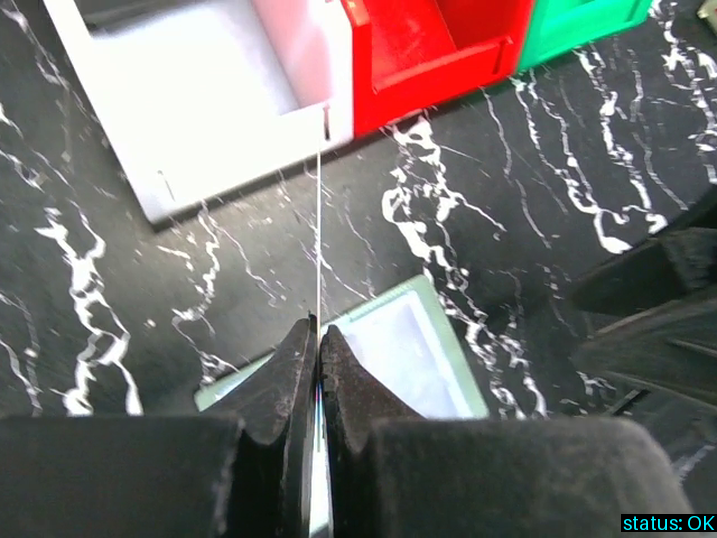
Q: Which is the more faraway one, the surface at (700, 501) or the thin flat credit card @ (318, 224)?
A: the surface at (700, 501)
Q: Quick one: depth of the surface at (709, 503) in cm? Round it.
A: 39 centimetres
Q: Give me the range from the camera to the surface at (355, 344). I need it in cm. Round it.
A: 29 centimetres
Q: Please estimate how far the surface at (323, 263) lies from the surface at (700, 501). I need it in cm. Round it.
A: 35 centimetres
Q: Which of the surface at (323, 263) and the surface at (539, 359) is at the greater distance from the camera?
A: the surface at (539, 359)
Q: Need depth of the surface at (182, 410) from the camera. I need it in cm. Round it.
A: 26 centimetres
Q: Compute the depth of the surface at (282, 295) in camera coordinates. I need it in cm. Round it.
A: 29 centimetres
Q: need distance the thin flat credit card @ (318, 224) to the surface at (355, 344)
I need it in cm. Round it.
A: 8 centimetres
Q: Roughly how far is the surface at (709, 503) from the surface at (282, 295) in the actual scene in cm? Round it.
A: 38 centimetres
